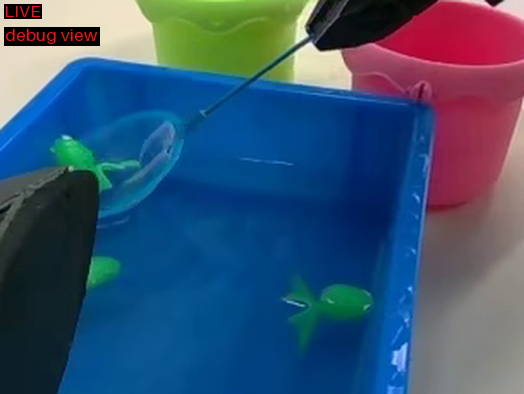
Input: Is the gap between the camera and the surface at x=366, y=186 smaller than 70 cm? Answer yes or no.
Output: Yes.
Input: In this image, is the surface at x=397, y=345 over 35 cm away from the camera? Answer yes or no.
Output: No.
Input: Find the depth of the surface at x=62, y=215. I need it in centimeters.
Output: 8.3
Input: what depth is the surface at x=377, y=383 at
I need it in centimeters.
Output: 20.2
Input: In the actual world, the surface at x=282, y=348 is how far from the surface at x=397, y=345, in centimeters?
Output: 7.8
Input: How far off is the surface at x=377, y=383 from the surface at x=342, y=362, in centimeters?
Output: 7.4
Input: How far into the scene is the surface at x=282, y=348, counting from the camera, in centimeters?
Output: 28.0
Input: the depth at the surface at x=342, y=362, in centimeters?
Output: 27.5
